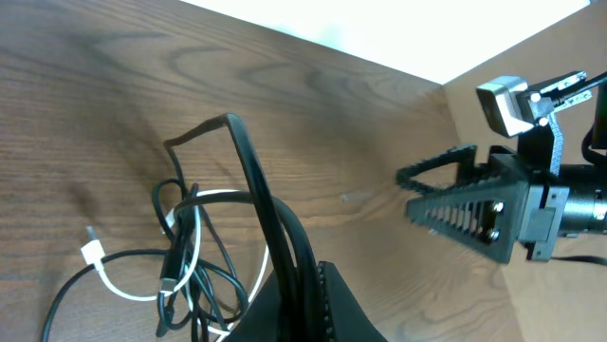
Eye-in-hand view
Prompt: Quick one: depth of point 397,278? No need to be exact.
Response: Around 22 inches.

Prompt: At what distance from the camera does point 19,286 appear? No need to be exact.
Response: Around 10 inches.

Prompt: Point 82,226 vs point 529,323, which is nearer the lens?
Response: Point 82,226.

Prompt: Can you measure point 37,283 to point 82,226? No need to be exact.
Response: Around 2 inches.

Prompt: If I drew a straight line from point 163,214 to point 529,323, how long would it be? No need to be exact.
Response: Around 36 inches.

